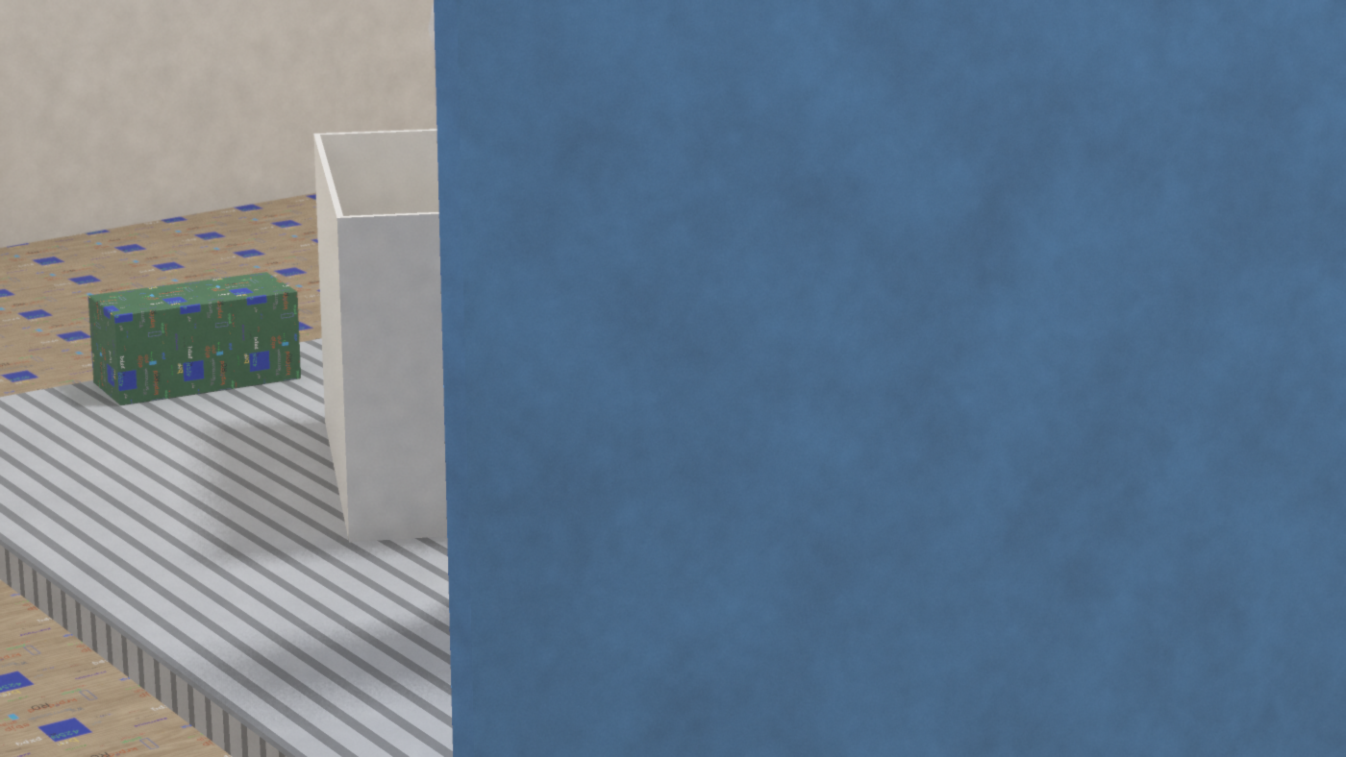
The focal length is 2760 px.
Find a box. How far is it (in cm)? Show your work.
Pixel: (194, 337)
Opposite edges: (91, 352), (298, 325)
Span in the image = sqrt((298 - 91)^2 + (352 - 325)^2) = 209 px
Physical span ≈ 16.0 cm
Distance from the camera = focal length * physical span / span in the image = 2760 * 16.0 / 209 = 211.3 cm
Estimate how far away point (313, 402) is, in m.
2.11
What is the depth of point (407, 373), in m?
1.79
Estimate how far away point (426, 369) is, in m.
1.79
